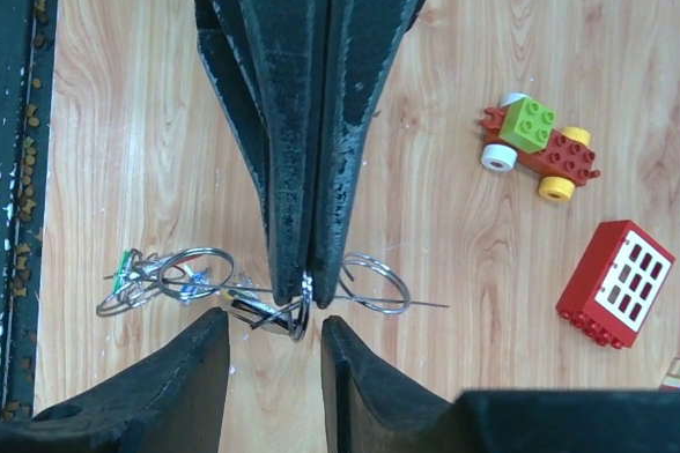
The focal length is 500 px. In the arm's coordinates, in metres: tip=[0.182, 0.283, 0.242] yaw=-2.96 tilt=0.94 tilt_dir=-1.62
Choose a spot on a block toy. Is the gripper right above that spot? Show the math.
Block toy: pixel (623, 266)
Going straight down, the gripper lands at: (197, 296)
Gap right in the picture ≈ 0.363 m
Gap up in the picture ≈ 0.021 m
Picture right, in the arm's axes = (cos(yaw), sin(yaw)) = (cos(-2.96), sin(-2.96)) = (-0.984, -0.181)
Picture up, in the arm's axes = (-sin(yaw), cos(yaw)) = (0.181, -0.984)
Move = gap right × picture right + gap up × picture up = 0.363 × (-0.984, -0.181) + 0.021 × (0.181, -0.984) = (-0.353, -0.086) m
Goal = tip + move = (0.182, 0.283) + (-0.353, -0.086) = (-0.171, 0.197) m
Length of the move = √((-0.353)² + (-0.086)²) = 0.363 m
Lined up (within 0.02 m)? 0.363 ≥ 0.02, so no
